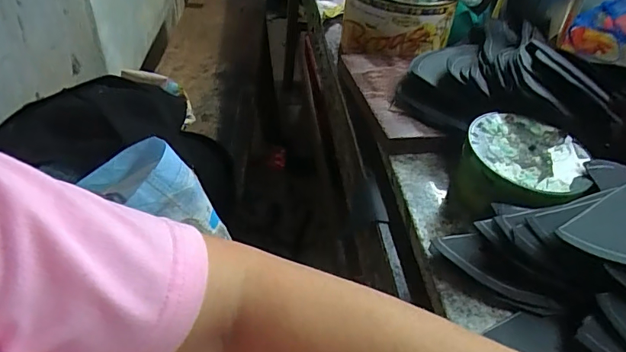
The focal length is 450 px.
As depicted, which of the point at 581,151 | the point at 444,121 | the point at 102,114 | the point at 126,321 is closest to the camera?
the point at 126,321

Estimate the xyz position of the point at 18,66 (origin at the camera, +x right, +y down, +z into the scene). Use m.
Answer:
(-0.459, -0.171, 0.708)

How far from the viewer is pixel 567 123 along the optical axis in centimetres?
39.8

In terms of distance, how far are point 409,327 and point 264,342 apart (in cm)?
7.9

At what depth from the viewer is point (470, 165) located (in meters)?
0.38

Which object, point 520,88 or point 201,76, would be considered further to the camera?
point 201,76

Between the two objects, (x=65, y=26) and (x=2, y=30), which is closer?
(x=2, y=30)

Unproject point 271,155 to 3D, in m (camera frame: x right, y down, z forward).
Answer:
(-0.147, -0.071, 1.585)

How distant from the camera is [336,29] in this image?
730 millimetres

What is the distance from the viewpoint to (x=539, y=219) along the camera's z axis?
318mm

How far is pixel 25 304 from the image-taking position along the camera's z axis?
184 millimetres

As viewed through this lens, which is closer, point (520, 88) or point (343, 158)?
point (520, 88)

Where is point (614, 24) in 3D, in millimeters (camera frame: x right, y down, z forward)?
(350, -177, 514)

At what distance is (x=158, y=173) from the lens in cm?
42.3

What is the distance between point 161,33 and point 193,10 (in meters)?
0.68

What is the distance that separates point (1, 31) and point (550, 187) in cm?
75.3

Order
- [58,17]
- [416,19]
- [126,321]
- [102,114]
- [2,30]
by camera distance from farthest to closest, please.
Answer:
[58,17]
[2,30]
[102,114]
[416,19]
[126,321]

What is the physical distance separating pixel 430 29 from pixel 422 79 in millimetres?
148

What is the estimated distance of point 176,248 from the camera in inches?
9.23

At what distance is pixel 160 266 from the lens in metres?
0.22

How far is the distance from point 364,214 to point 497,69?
0.20 m

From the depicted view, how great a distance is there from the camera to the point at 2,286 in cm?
18.0

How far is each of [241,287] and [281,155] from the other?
53.29 inches
